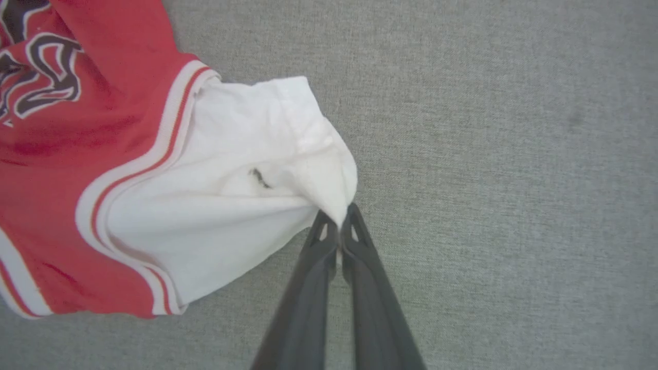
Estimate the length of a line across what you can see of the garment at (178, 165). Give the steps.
Real size ≈ 14.4 cm
Endpoints: (178, 51), (178, 313)
Size in the image = 313 - 51 = 262 px
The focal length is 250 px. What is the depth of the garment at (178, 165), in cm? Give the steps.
Distance from the camera = focal length · real size / size in the image = 250 · 14.4 / 262 = 13.7 cm
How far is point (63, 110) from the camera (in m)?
0.130
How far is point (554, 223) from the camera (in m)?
0.132
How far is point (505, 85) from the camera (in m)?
0.138
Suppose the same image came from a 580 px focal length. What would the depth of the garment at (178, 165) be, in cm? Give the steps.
Distance from the camera = focal length · real size / size in the image = 580 · 14.4 / 262 = 31.9 cm
